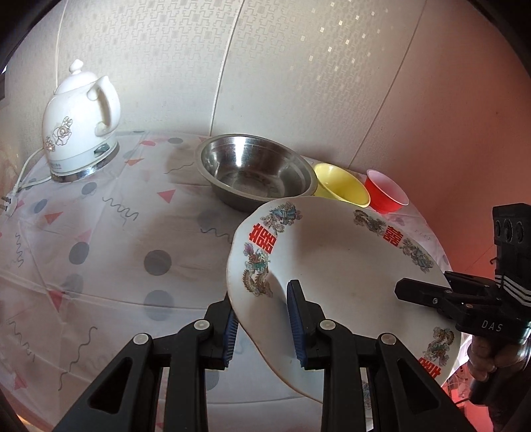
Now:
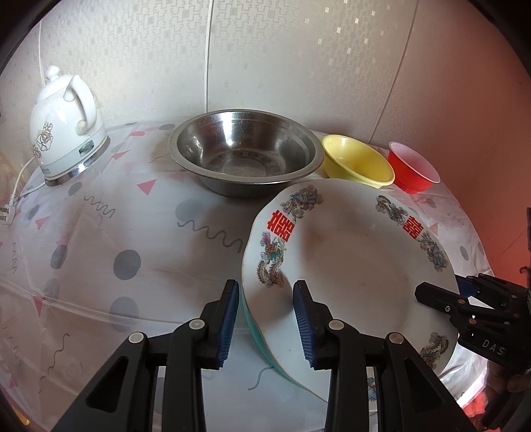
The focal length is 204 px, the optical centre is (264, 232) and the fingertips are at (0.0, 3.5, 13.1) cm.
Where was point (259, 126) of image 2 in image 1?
[266, 153]
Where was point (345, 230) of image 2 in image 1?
[328, 244]
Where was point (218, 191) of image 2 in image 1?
[232, 205]
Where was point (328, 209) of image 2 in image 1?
[309, 223]
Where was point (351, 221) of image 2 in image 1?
[332, 234]
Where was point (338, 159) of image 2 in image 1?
[324, 184]
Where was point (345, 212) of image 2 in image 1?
[326, 226]
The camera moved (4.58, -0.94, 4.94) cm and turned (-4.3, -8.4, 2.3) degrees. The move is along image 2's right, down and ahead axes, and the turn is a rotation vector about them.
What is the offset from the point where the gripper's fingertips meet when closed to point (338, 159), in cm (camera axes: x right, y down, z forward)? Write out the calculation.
Same point in image 1: (324, 184)
Lens distortion: too large to triangulate
Depth ≈ 28.8 cm
Right of the camera ≈ 11.5 cm
Down from the camera ≈ -11.3 cm
From the fingertips = (right, down, depth) − fingertips = (11.5, -11.3, 28.8) − (0.0, 3.5, 13.1) = (11.5, -14.8, 15.7) cm
Between the fingers? no
